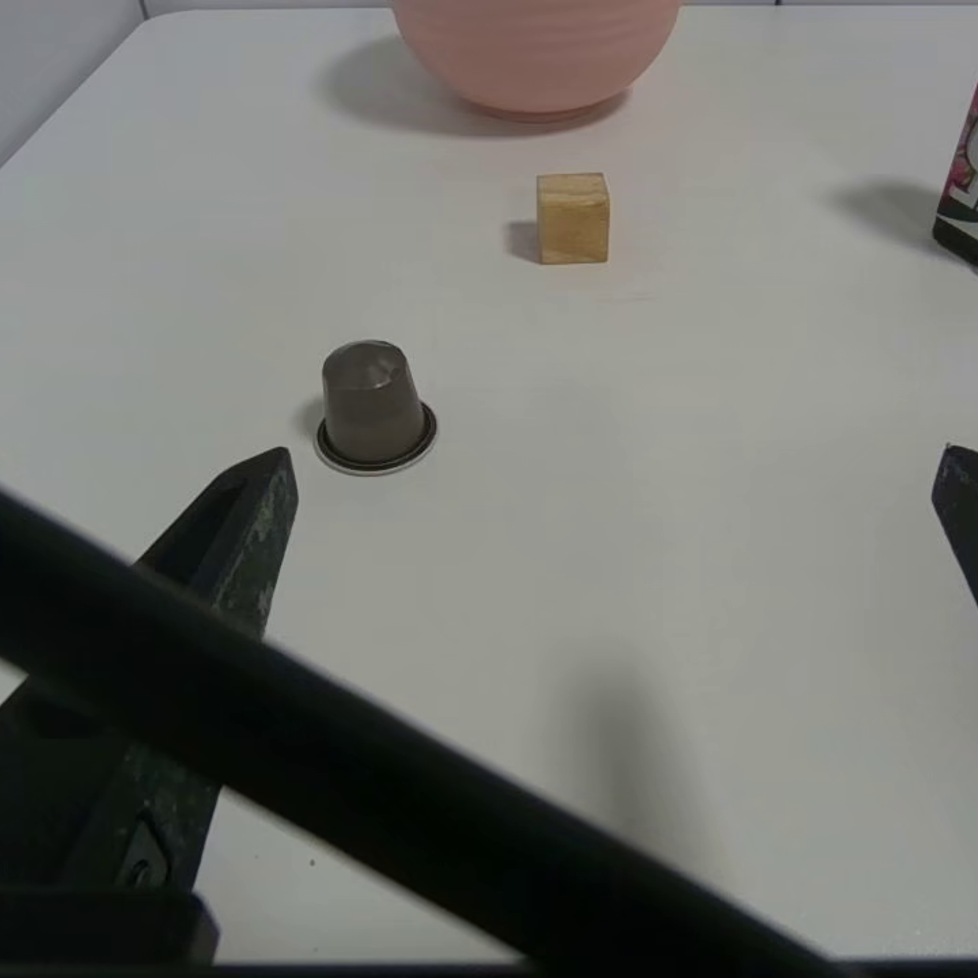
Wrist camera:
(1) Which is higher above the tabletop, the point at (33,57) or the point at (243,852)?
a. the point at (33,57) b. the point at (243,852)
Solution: a. the point at (33,57)
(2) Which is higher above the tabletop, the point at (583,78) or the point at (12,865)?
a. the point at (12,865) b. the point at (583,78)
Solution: a. the point at (12,865)
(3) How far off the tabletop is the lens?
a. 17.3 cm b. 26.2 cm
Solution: a. 17.3 cm
